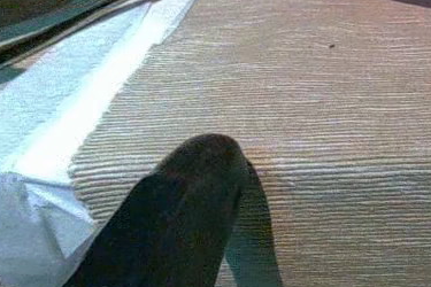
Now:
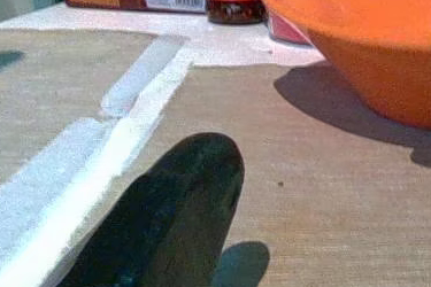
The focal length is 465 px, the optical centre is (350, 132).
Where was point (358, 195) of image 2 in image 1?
[420, 56]
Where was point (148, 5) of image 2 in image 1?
out of view
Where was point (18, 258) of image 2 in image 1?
[58, 123]
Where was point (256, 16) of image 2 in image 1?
out of view
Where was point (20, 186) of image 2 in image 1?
[58, 57]
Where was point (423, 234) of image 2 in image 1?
out of view
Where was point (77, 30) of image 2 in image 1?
out of view
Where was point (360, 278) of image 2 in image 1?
[425, 139]
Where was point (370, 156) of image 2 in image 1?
out of view
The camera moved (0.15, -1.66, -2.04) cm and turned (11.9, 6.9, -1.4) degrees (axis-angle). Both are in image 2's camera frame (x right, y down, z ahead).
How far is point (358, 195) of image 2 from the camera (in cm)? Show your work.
Match in image 1: (420, 56)
Lens distortion: small
Without the rotation = (420, 56) rotated by (-11.9, -6.9, 1.4) degrees = (363, 155)
Disparity in y = 155 − 195 = -40 px
Pixels from centre = 155 − 132 = 23 px
Depth = (focal length × move down − pixels from centre × move ahead) ÷ disparity = (465 × (-1.66) − 23 × (-2.04)) ÷ (-40) = (-771.9 − (-46.92)) ÷ (-40) = -724.98 ÷ (-40) = 18.1 cm
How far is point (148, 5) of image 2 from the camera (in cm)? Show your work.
Match in image 1: out of view, so can't triangulate
Estimated depth ≈ 51.8 cm
